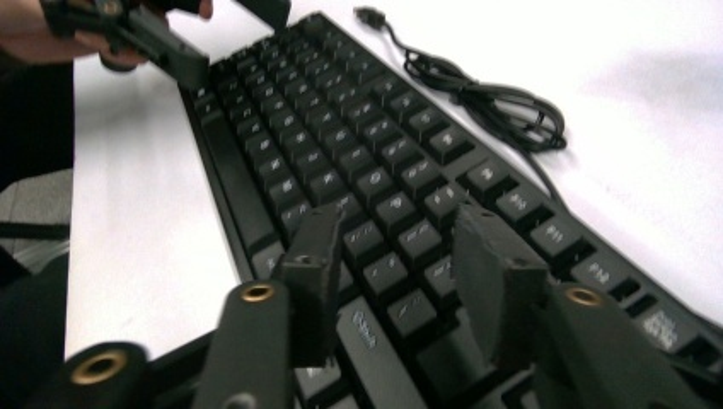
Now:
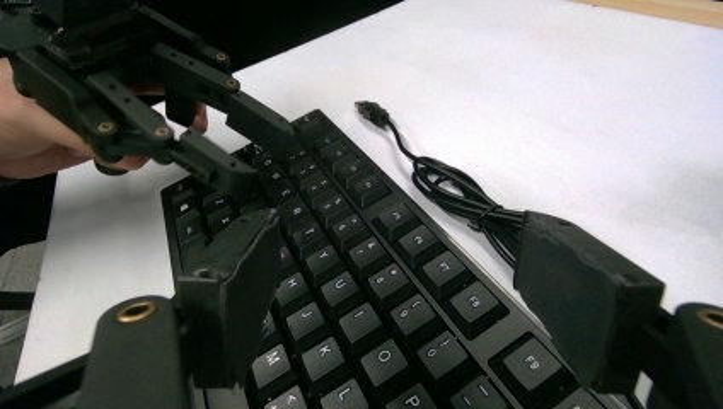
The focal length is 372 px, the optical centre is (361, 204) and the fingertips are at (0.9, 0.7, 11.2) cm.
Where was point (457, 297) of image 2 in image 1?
[435, 137]
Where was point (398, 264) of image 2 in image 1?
[388, 122]
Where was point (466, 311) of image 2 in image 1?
[441, 147]
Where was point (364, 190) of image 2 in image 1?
[361, 70]
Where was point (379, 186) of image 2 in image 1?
[374, 66]
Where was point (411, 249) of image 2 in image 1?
[399, 109]
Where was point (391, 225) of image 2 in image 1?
[383, 93]
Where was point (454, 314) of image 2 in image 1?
[432, 150]
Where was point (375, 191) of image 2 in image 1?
[371, 71]
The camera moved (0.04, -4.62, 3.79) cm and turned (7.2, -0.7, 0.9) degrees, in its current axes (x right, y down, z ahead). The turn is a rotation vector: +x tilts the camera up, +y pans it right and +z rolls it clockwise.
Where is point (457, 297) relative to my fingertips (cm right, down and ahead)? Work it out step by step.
In image 1: (435, 137)
Lens distortion: small
Without the rotation = (435, 137) rotated by (-7.2, 0.7, -0.9) degrees = (438, 183)
Shift in y = 183 - 297 = -114 px
Pixels from centre = 183 - 204 = -21 px
Depth = (focal length * move down - pixels from centre * move ahead) / shift = (372 * (-4.62) - (-21) * 3.79) / (-114) = (-1718.64 - (-79.59)) / (-114) = -1639.05 / (-114) = 14.4 cm
Right of the camera = (x - centre x) * depth / focal length = (457 - 361) * 14.4 / 372 = 3.7 cm
Down from the camera = (y - centre y) * depth / focal length = (297 - 204) * 14.4 / 372 = 3.6 cm
Offset = (right, down, depth) - fingertips = (3.7, 3.6, 14.4) - (0.9, 0.7, 11.2) = (2.8, 2.9, 3.2) cm
Between the fingers? no
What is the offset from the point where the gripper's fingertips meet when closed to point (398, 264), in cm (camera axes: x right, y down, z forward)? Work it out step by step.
In image 1: (388, 122)
Lens distortion: small
Without the rotation = (388, 122) rotated by (-7.2, 0.7, -0.9) degrees = (391, 169)
Shift in y = 169 - 264 = -95 px
Pixels from centre = 169 - 204 = -35 px
Depth = (focal length * move down - pixels from centre * move ahead) / shift = (372 * (-4.62) - (-35) * 3.79) / (-95) = (-1718.64 - (-132.65)) / (-95) = -1585.99 / (-95) = 16.7 cm
Right of the camera = (x - centre x) * depth / focal length = (398 - 361) * 16.7 / 372 = 1.7 cm
Down from the camera = (y - centre y) * depth / focal length = (264 - 204) * 16.7 / 372 = 2.7 cm
Offset = (right, down, depth) - fingertips = (1.7, 2.7, 16.7) - (0.9, 0.7, 11.2) = (0.8, 2.0, 5.5) cm
Between the fingers? no
